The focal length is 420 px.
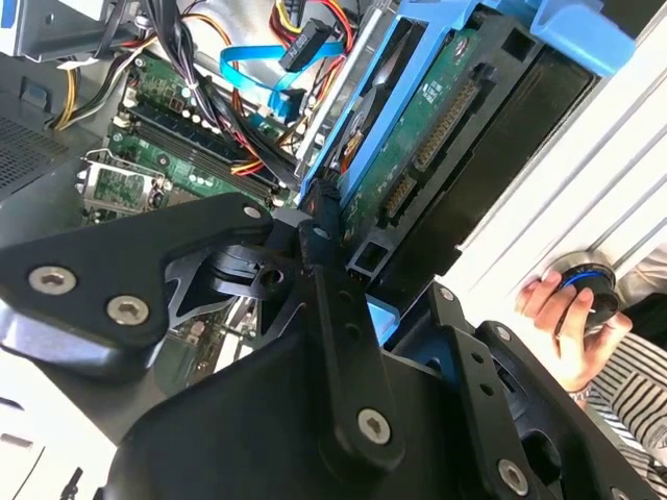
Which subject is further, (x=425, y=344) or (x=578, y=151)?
(x=578, y=151)

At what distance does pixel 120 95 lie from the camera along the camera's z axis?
35.7 cm

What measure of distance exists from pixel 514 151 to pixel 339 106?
140mm

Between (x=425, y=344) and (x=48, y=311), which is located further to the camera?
(x=425, y=344)

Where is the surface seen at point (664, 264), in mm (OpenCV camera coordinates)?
(534, 26, 656)

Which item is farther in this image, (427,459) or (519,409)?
(519,409)

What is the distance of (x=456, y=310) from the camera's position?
4.64 inches

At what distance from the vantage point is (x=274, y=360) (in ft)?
0.24

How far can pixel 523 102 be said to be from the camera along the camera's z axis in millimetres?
99

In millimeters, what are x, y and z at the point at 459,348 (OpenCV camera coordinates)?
(29, 22, 92)

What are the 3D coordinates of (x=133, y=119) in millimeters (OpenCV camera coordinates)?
(-169, -110, 351)

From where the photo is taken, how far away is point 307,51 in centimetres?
17.9

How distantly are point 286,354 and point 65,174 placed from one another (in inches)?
13.66

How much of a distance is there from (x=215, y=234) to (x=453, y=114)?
2.62 inches

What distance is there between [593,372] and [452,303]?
439mm

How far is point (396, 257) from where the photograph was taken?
0.402 ft

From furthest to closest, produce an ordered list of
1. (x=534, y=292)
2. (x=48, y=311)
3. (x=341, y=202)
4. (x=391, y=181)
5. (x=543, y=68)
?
(x=534, y=292), (x=341, y=202), (x=391, y=181), (x=543, y=68), (x=48, y=311)

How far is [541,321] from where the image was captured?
1.378 ft

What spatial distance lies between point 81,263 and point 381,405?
55 mm

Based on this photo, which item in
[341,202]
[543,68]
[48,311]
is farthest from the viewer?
[341,202]

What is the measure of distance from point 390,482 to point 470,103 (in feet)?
0.28

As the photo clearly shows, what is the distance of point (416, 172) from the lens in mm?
113

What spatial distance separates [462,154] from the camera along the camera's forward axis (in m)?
0.11
